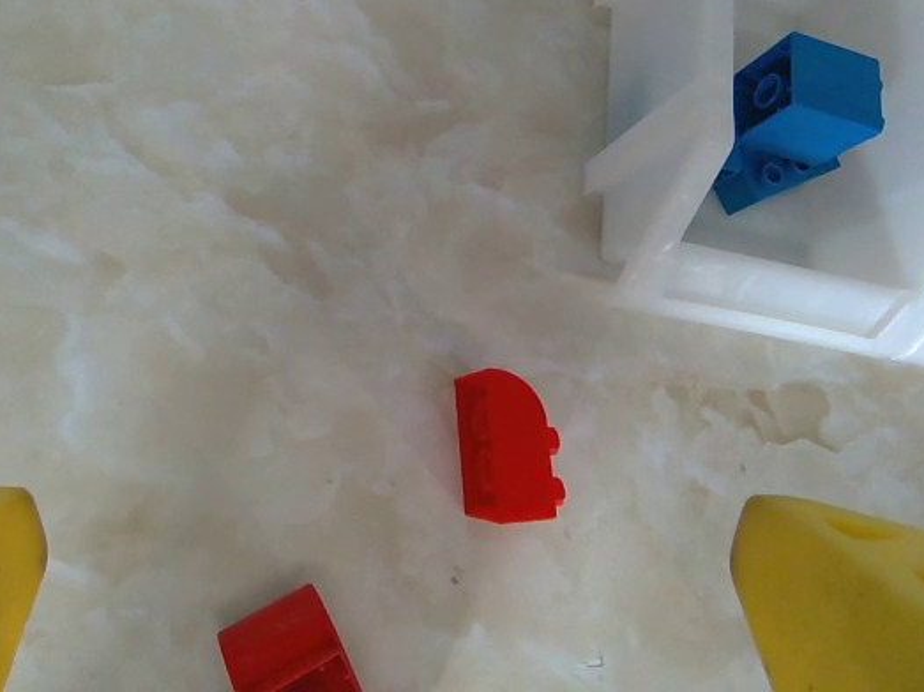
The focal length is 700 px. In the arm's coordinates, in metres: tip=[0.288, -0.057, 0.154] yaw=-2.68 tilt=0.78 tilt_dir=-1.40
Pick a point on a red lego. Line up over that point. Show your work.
Red lego: at (509, 445)
Going straight down, the gripper lands at: (268, 498)
Gap right in the image ≈ 0.071 m
Gap up in the image ≈ 0.017 m
Image right, in the arm's axes = (cos(yaw), sin(yaw)) = (cos(-2.68), sin(-2.68)) = (-0.895, -0.445)
Image up, in the arm's axes = (-sin(yaw), cos(yaw)) = (0.445, -0.895)
Move = gap right · image right + gap up · image up = 0.071 · (-0.895, -0.445) + 0.017 · (0.445, -0.895) = (-0.056, -0.047) m
Target = tip + move = (0.288, -0.057) + (-0.056, -0.047) = (0.232, -0.104) m
Distance to move = √((-0.056)² + (-0.047)²) = 0.073 m
Lined up already (within 0.02 m)? 0.073 ≥ 0.02, so no
